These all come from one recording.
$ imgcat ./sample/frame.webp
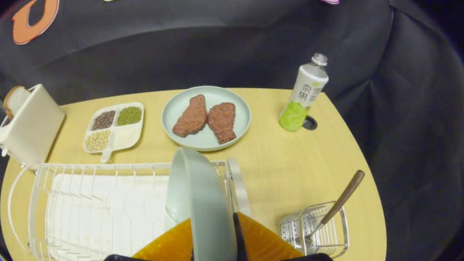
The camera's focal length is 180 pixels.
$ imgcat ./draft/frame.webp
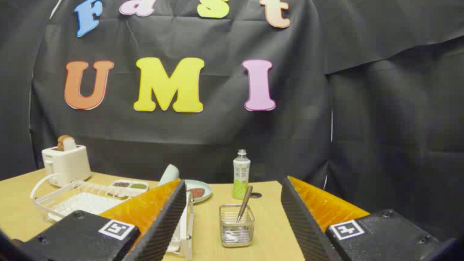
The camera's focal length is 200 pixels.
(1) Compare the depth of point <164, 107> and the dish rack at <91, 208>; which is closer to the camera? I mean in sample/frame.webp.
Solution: It looks like the dish rack at <91, 208> is nearer.
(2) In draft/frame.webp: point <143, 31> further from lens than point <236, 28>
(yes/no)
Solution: No
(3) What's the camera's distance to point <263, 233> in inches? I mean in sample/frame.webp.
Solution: It's 3.8 inches away.
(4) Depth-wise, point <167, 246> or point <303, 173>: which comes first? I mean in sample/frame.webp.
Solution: Point <167, 246> is the nearer one.
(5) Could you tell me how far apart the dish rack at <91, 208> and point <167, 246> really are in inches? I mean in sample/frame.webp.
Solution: Straight line: 11.4 inches.
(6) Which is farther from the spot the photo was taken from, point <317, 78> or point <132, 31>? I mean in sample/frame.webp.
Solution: It's point <132, 31>.
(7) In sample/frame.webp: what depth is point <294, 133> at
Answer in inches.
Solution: Looks like 17.0 inches.
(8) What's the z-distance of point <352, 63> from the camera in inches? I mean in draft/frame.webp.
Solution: Maybe 31.5 inches.
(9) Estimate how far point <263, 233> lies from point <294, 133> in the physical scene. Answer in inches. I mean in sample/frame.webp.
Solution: About 14.5 inches apart.
